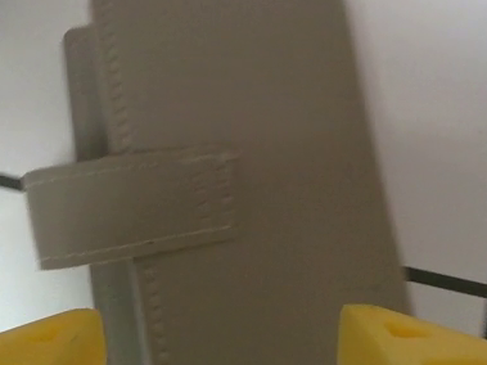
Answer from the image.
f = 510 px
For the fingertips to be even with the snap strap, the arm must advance 24 mm.
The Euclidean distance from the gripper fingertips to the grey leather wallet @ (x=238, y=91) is 60 mm.
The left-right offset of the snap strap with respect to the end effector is 19 mm left.
